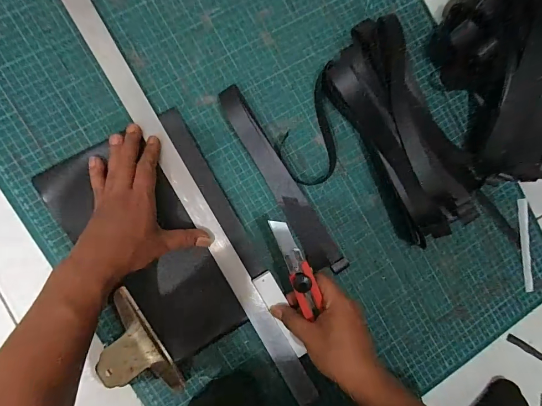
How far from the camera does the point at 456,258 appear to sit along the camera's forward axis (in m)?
0.460

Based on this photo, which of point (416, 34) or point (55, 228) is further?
point (416, 34)

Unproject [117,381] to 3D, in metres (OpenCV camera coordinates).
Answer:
(-0.170, 0.198, 0.355)

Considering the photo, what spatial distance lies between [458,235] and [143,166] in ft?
1.427

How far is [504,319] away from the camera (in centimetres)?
47.3

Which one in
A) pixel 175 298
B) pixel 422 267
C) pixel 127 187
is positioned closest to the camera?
pixel 127 187

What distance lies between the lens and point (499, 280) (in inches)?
18.61

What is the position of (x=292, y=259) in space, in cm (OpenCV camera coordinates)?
(2.4, 6.4, 35.7)

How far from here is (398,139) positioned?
1.390ft

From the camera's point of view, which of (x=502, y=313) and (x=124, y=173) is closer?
(x=124, y=173)

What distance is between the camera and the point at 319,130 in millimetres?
428

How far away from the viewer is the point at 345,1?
1.435 feet

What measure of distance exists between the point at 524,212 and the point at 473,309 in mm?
169

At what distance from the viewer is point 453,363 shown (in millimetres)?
456

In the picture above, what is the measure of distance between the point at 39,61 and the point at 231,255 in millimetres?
320

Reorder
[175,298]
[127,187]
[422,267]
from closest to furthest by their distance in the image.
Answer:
[127,187] → [175,298] → [422,267]

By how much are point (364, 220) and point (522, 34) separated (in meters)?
0.306

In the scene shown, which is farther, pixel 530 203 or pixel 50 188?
pixel 530 203

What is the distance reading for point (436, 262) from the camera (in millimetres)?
457

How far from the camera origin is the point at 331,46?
43.1 cm

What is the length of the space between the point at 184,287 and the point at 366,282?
243 millimetres

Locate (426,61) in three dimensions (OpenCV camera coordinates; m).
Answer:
(0.223, -0.203, 0.454)

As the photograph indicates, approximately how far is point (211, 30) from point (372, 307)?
424 mm
